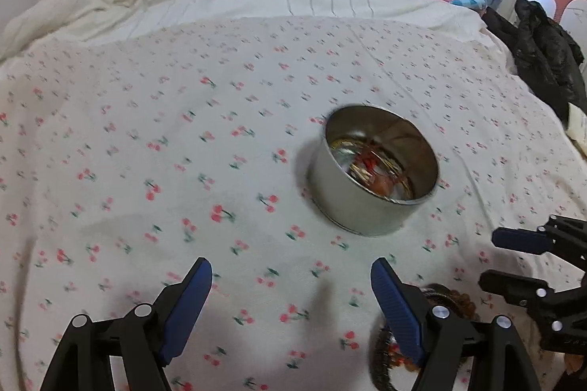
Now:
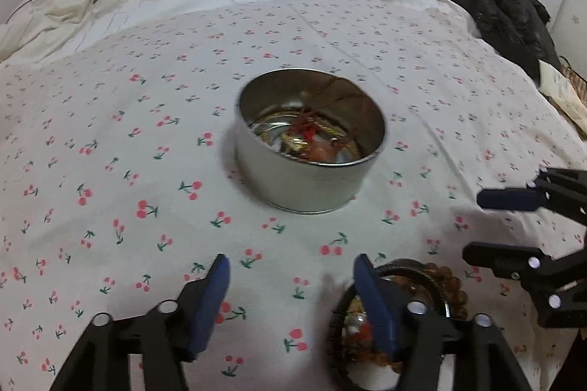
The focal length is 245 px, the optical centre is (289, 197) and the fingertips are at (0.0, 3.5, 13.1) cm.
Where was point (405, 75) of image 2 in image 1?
[450, 114]
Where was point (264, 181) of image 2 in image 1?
[335, 203]
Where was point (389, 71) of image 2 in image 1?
[437, 109]
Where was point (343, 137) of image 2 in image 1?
[399, 173]
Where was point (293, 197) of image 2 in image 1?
[356, 220]
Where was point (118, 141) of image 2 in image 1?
[190, 143]
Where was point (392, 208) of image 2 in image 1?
[431, 238]
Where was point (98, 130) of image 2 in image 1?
[167, 128]
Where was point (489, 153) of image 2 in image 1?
[513, 196]
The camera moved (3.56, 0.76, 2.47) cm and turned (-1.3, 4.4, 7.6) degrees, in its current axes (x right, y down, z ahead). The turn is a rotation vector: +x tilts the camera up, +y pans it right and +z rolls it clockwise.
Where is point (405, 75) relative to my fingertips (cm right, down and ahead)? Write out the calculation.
Match in image 1: (450, 114)
Lens distortion: noticeable, but triangulation still works here
Without the rotation = (450, 114) rotated by (1.3, -4.4, -7.6) degrees = (414, 93)
Disparity in y = 93 - 75 = 18 px
Pixels from centre = 93 - 197 = -104 px
Depth = (focal length * move down - pixels from centre * move ahead) / disparity = (245 * 0.76 - (-104) * 2.47) / 18 = (186.2 - (-256.88)) / 18 = 443.08 / 18 = 24.6 cm
Right of the camera: about 14.0 cm
Down from the camera: about -14.8 cm
Offset = (right, down, depth) - fingertips = (14.0, -14.8, 24.6) - (0.0, 3.5, 13.1) = (14.0, -18.3, 11.5) cm
Between the fingers? no
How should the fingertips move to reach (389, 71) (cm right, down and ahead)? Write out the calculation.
Match in image 1: (437, 109)
Lens distortion: noticeable, but triangulation still works here
Without the rotation = (437, 109) rotated by (1.3, -4.4, -7.6) degrees = (401, 89)
Disparity in y = 89 - 71 = 18 px
Pixels from centre = 89 - 197 = -108 px
Depth = (focal length * move down - pixels from centre * move ahead) / disparity = (245 * 0.76 - (-108) * 2.47) / 18 = (186.2 - (-266.76)) / 18 = 452.96 / 18 = 25.2 cm
Right of the camera: about 12.2 cm
Down from the camera: about -15.4 cm
Offset = (right, down, depth) - fingertips = (12.2, -15.4, 25.2) - (0.0, 3.5, 13.1) = (12.2, -18.9, 12.1) cm
Between the fingers? no
